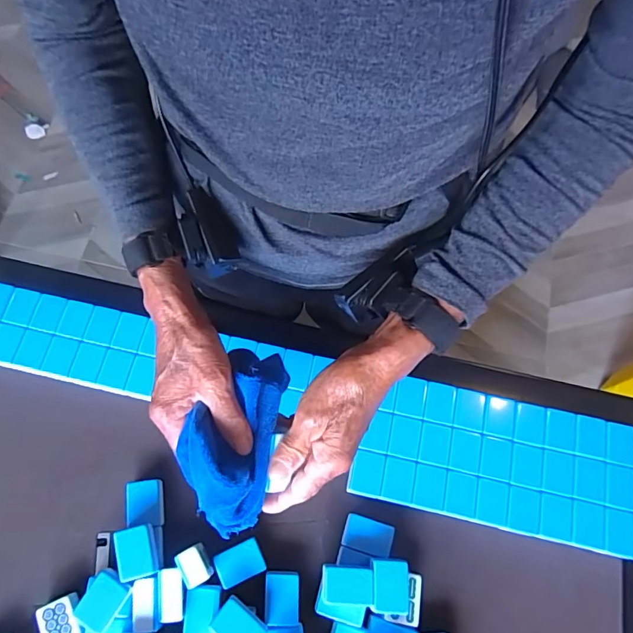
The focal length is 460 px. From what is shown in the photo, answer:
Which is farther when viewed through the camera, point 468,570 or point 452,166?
point 468,570

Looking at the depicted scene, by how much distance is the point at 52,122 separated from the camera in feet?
5.843

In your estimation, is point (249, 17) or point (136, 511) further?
point (136, 511)

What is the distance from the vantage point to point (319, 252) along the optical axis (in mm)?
405

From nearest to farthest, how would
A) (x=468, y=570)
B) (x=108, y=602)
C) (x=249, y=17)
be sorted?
(x=249, y=17) → (x=108, y=602) → (x=468, y=570)

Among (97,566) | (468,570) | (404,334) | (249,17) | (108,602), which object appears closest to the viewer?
(249,17)

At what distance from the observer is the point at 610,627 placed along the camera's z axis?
1.754 ft

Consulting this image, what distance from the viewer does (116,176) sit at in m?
0.364

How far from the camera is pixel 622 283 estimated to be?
176.5 cm

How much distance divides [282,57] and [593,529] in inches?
23.43

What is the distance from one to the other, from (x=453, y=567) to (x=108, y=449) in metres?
0.453

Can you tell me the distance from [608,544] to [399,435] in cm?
26.5

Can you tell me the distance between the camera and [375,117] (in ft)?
0.905

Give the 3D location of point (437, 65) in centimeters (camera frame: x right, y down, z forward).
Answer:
(5.3, -11.2, 22.6)

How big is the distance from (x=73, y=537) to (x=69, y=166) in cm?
157.6

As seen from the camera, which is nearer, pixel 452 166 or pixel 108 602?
pixel 452 166

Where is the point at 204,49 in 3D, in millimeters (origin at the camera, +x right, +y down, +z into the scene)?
(-56, -130, 236)

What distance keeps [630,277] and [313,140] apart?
1864 mm

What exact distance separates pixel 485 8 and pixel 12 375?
0.640 metres

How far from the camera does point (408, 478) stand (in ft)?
1.800

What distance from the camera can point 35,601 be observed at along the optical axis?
469 mm

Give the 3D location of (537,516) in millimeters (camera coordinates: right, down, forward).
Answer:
(260, 239, 549)

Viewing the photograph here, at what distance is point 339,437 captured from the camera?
1.141 feet
